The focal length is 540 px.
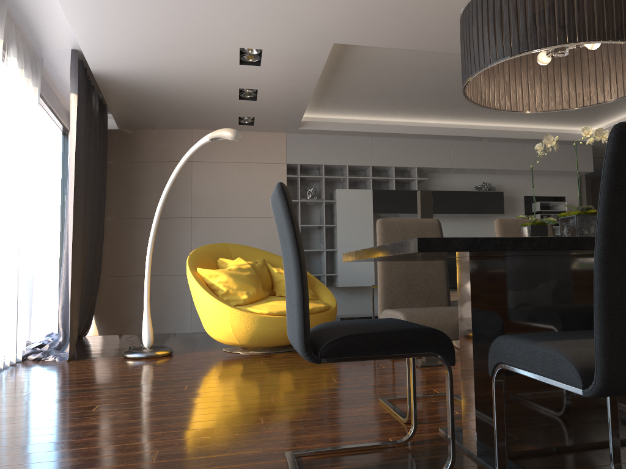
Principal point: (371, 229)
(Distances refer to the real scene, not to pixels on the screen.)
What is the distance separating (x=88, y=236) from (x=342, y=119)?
333 centimetres

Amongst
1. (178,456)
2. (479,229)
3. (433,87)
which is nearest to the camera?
(178,456)

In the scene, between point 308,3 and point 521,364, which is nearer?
point 521,364

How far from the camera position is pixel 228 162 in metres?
6.74

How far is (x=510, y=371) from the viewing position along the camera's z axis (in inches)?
61.6

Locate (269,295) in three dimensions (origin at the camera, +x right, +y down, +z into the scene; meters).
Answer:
(-1.00, 0.65, 5.24)

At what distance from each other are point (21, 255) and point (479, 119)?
5432 millimetres

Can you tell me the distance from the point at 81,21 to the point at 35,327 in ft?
10.1

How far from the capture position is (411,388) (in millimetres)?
2115

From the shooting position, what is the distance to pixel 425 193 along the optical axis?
397cm

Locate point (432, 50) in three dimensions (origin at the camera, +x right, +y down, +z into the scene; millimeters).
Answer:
(503, -1485, 4463)

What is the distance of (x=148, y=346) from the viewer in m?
4.63

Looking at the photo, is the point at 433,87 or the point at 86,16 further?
the point at 433,87

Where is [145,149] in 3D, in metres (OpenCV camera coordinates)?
(-2.78, -0.98, 6.60)

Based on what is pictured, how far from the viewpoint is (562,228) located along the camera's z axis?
2155mm

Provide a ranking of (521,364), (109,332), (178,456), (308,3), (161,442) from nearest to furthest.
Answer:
(521,364) → (178,456) → (161,442) → (308,3) → (109,332)

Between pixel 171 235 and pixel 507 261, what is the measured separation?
5419 mm

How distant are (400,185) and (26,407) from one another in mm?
5519

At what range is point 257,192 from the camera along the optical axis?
6797 mm

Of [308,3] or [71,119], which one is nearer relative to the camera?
[308,3]

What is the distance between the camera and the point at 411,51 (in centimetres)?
494

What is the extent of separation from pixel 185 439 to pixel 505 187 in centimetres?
666

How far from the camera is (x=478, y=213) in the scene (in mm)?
7518
